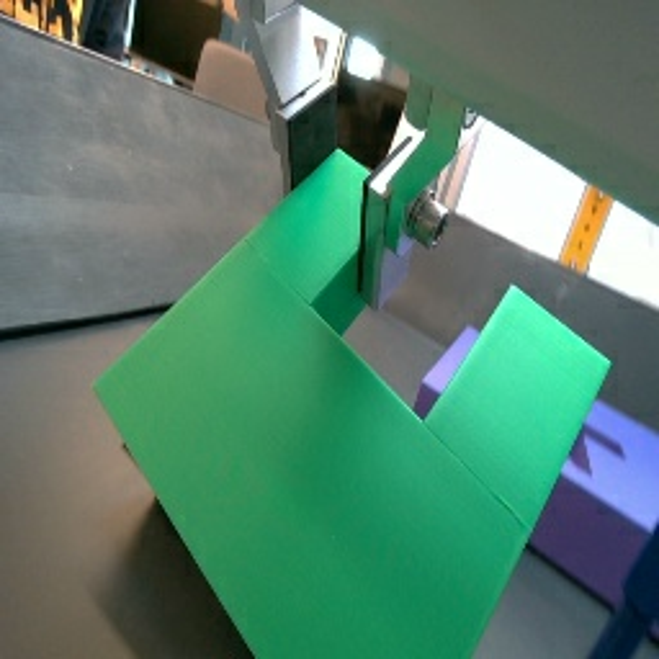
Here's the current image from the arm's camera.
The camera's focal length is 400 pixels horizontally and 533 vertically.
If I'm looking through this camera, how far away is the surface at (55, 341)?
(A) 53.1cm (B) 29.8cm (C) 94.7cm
(B) 29.8cm
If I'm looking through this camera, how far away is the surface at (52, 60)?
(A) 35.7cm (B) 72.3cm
(A) 35.7cm
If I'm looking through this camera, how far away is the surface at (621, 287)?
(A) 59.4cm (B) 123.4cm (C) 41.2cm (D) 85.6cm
(A) 59.4cm
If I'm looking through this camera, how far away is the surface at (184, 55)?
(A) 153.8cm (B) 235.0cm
(B) 235.0cm
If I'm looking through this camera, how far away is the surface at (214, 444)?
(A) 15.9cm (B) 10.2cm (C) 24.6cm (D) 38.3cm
(B) 10.2cm
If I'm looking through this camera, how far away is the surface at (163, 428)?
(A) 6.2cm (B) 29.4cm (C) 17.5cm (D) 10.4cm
(D) 10.4cm
